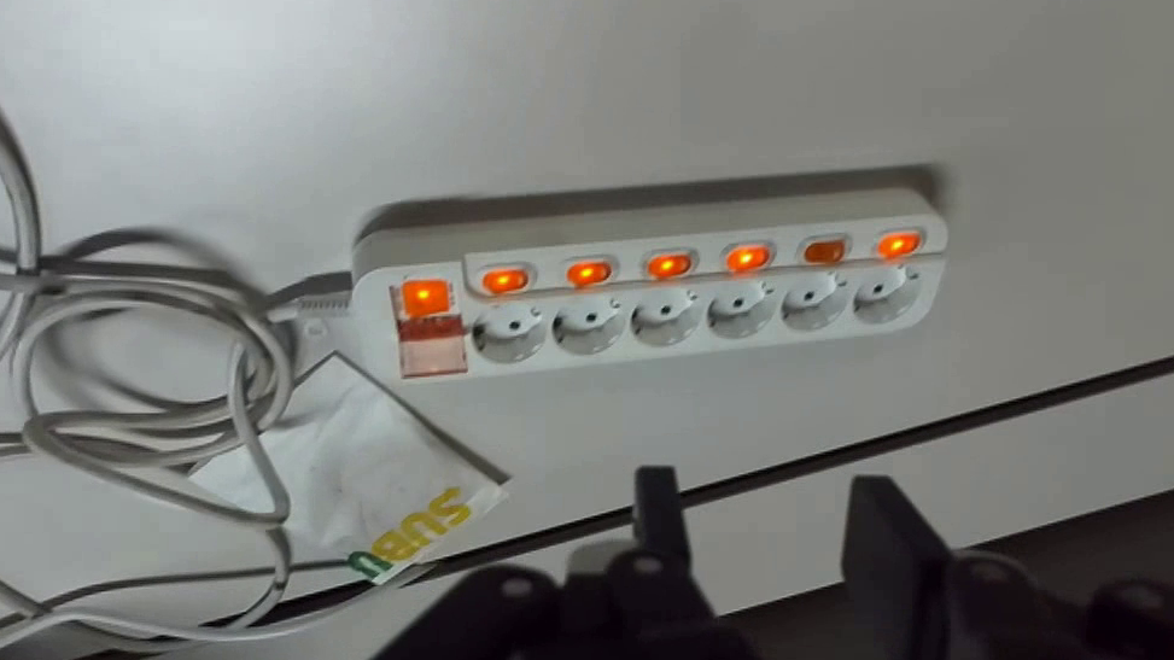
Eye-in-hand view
Q: Width of the power strip greater than 0.049 metres?
A: Yes
Q: What's your best estimate of how long the power strip is? (in m) Number only.
A: 0.317
Q: Find the distance between the power strip and the camera. (in m) Number only.
A: 0.457
